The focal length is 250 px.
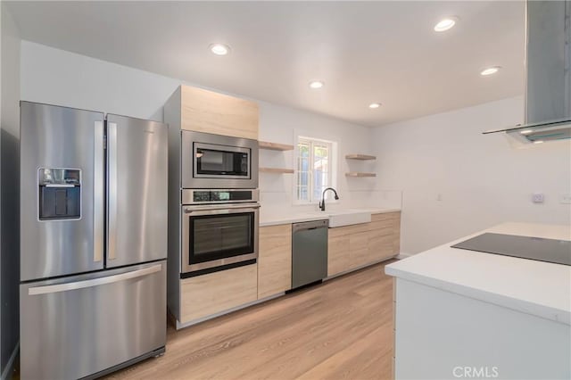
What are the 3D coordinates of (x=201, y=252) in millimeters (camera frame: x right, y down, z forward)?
(-758, 566, 2240)

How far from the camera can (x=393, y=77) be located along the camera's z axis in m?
2.60

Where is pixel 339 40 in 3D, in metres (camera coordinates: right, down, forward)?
(0.42, -1.17, 1.94)

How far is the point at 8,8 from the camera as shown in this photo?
1617 millimetres

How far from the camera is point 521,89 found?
9.70 feet

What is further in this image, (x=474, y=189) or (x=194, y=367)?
(x=474, y=189)

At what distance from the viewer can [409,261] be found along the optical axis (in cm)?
120

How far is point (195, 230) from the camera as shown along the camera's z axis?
2197 millimetres

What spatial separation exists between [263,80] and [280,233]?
169cm

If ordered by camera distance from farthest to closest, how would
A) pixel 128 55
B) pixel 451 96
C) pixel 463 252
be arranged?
pixel 451 96
pixel 128 55
pixel 463 252

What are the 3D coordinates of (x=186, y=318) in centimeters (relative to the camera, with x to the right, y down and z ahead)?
(-88, 113, 219)

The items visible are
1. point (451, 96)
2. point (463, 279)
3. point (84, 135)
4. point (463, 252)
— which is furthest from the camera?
point (451, 96)

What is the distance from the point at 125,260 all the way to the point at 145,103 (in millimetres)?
1572

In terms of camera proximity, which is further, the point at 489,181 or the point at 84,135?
the point at 489,181

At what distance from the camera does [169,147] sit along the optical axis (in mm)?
2379

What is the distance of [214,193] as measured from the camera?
230 cm

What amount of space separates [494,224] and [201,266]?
3878 mm

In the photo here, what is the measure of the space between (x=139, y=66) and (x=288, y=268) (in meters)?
2.59

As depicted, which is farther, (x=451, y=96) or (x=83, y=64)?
(x=451, y=96)

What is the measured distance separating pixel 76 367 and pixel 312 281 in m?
2.31

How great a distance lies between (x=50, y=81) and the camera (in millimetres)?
2068

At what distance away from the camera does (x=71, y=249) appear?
156 cm

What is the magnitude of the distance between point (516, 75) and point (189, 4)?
316cm
